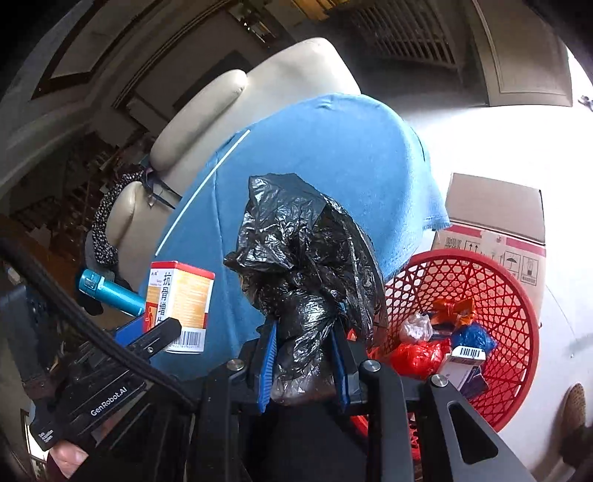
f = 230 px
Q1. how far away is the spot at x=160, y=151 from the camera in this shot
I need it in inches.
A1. 27.8 inches

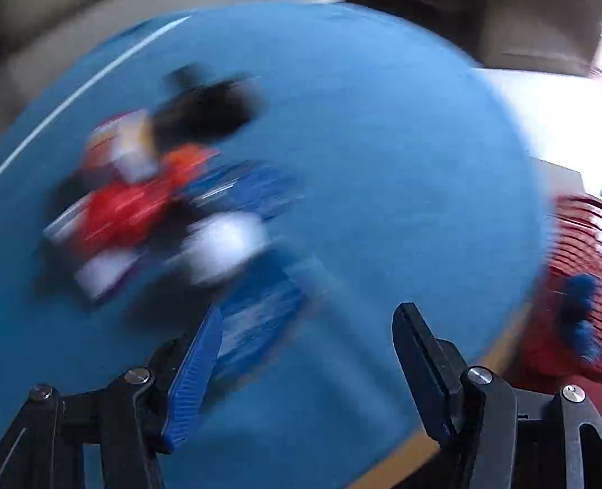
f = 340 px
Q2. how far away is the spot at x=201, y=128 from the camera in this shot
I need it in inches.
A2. 13.5 inches

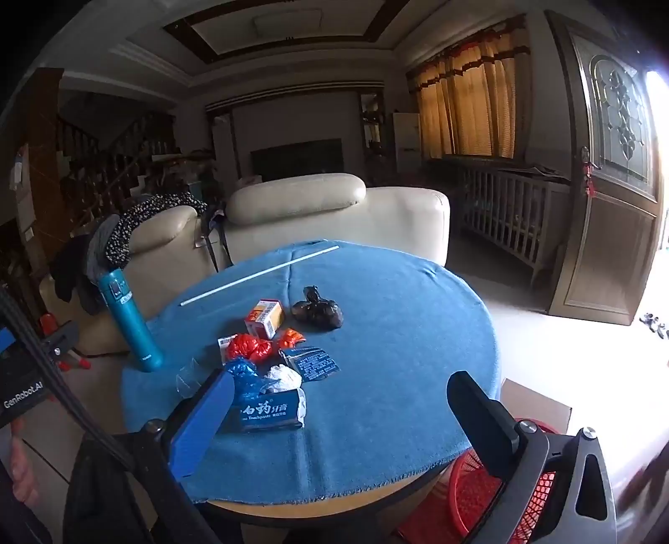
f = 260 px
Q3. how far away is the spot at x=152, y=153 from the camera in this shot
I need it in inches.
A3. 114.2 inches

